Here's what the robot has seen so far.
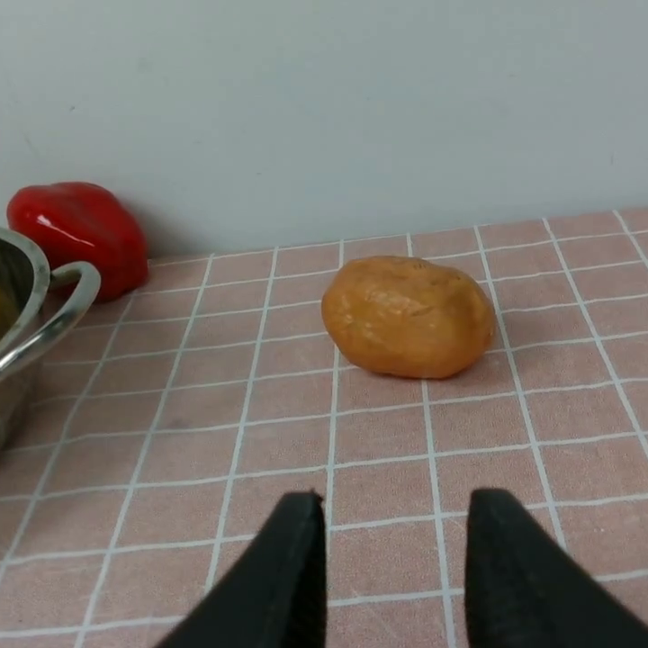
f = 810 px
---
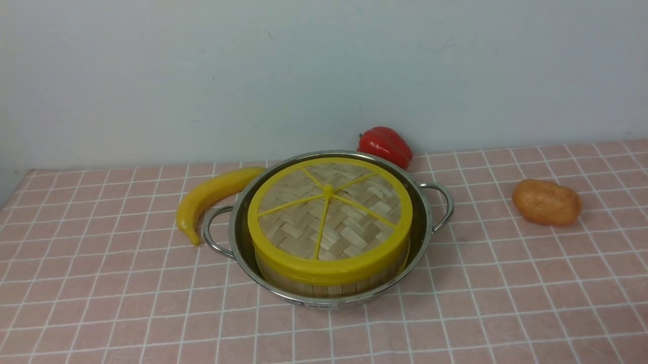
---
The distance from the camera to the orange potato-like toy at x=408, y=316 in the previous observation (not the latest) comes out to 40.8 centimeters.
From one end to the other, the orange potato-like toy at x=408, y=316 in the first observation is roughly 9.4 centimeters.
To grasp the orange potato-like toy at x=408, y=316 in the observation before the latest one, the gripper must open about 6.3 centimeters.
